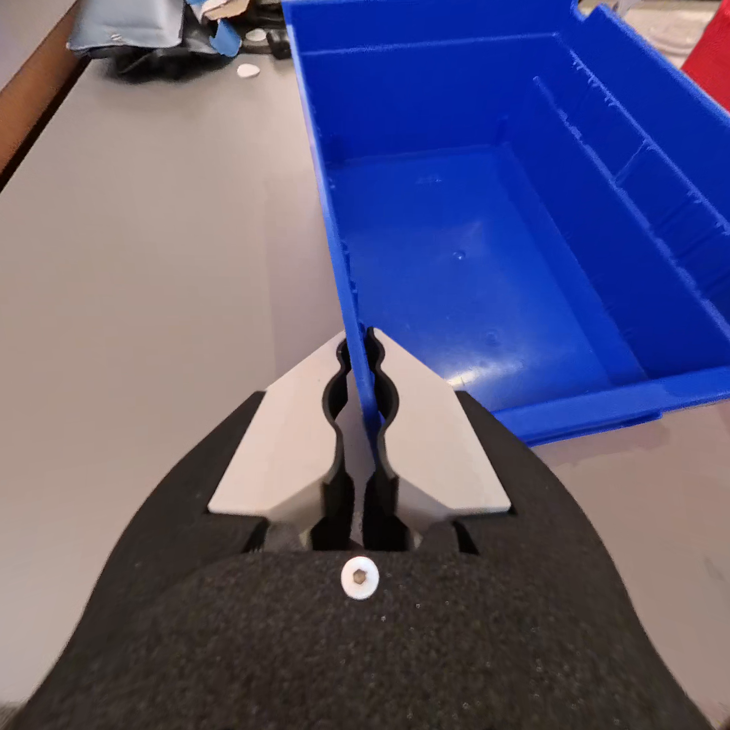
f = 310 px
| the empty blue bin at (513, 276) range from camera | 9 inches |
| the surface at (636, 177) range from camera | 8 inches |
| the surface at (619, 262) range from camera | 8 inches |
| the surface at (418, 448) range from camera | 3 inches |
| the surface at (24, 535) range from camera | 7 inches |
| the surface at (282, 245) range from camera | 10 inches |
